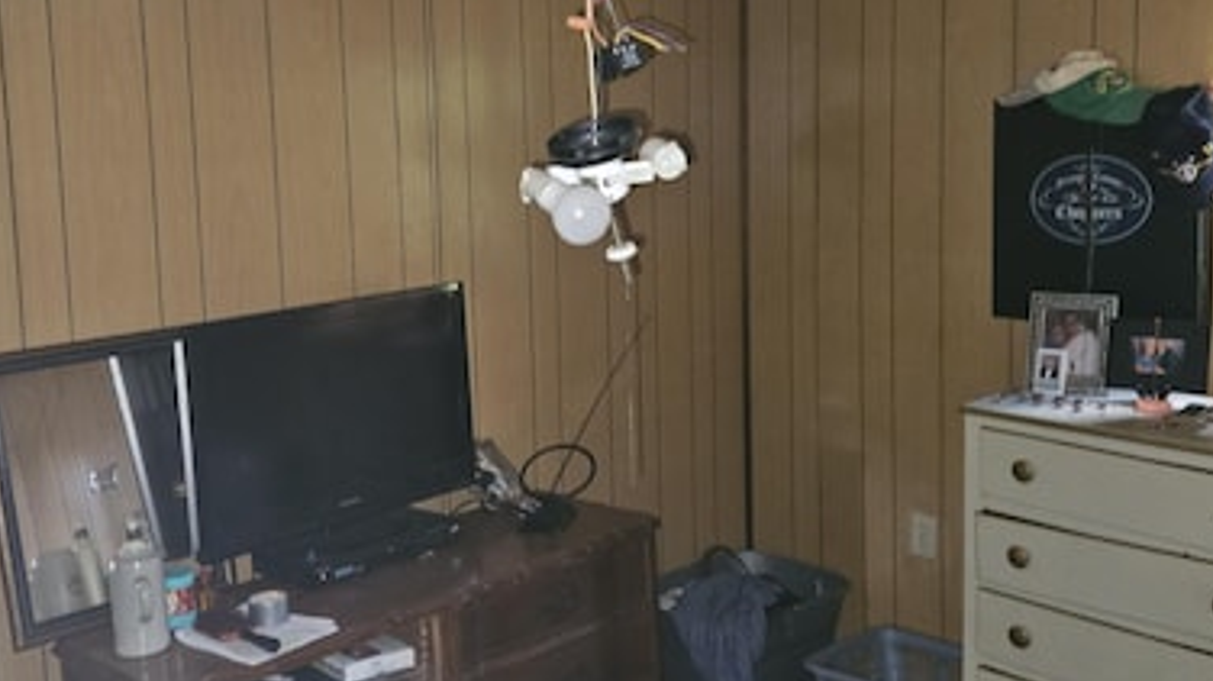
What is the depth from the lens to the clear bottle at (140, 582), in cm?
230.9
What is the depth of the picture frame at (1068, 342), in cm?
294.5
